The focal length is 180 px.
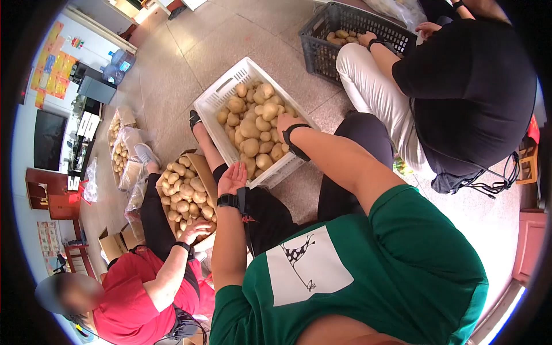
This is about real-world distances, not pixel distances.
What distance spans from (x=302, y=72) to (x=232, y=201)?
79.2 centimetres

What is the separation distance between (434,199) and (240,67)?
1.163 meters

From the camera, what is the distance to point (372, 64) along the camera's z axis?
409mm

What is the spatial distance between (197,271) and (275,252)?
642 millimetres

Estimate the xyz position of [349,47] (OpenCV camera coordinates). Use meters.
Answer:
(0.215, -0.385, 0.442)

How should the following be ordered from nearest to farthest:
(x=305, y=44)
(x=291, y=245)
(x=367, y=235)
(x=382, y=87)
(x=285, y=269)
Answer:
1. (x=367, y=235)
2. (x=285, y=269)
3. (x=291, y=245)
4. (x=382, y=87)
5. (x=305, y=44)

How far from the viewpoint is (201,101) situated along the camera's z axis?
2.309ft

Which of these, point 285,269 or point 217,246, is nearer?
point 285,269

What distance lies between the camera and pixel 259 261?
0.985ft

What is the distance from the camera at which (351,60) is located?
44.4 cm

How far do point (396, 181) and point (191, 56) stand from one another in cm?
169.0

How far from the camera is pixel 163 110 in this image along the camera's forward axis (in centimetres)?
115.1

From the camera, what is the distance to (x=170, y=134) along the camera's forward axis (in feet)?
3.525

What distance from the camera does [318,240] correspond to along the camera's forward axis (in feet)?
0.893

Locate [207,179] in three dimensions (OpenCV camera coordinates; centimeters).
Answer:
(-32.1, 4.9, 71.7)

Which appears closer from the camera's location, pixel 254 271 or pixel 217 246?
pixel 254 271

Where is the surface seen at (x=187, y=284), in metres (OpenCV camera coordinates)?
(-0.393, 0.481, 0.536)

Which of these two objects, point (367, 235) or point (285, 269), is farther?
point (285, 269)

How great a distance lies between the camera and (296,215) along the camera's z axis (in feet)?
2.639

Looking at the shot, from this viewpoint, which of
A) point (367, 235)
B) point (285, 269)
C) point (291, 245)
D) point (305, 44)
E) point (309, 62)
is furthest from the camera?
point (309, 62)

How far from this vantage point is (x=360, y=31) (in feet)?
2.200

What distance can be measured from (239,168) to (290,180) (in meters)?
0.307

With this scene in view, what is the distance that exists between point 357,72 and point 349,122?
8.77 inches
